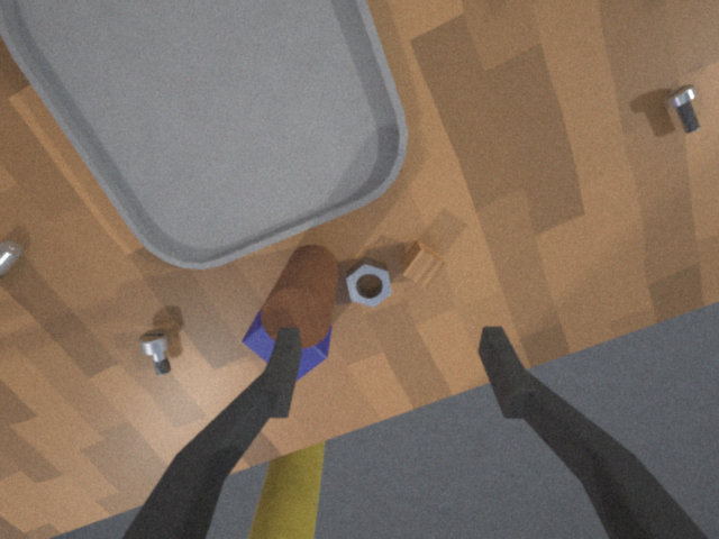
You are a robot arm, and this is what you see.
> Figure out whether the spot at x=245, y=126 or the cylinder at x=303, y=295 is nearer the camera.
The cylinder at x=303, y=295
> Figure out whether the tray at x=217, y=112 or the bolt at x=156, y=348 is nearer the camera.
The tray
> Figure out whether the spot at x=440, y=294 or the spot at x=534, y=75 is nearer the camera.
The spot at x=534, y=75
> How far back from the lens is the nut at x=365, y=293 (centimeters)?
27.8 centimetres
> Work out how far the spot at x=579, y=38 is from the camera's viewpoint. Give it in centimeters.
22.1 centimetres
